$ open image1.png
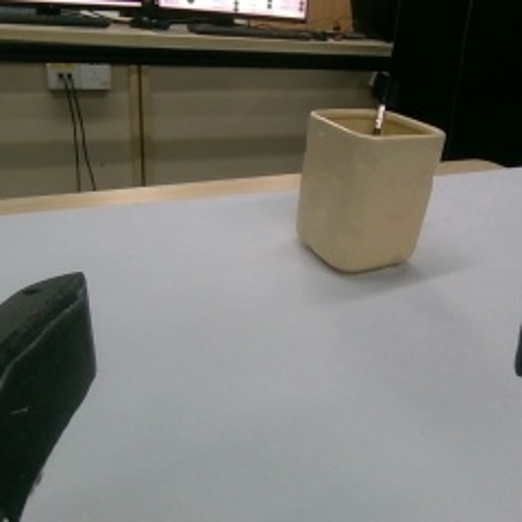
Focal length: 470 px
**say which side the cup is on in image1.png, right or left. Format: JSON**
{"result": "right"}

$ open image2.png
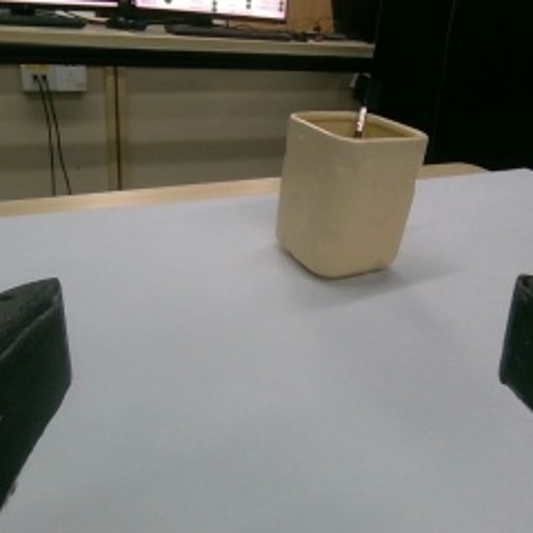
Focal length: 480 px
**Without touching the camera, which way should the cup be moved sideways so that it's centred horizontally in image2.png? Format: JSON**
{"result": "left"}

